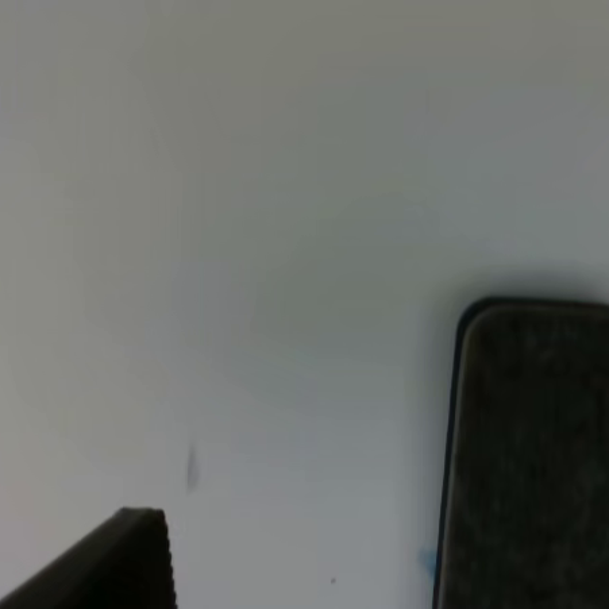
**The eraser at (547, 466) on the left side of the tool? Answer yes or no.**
no

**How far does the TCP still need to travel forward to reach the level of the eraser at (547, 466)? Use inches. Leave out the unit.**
3.1

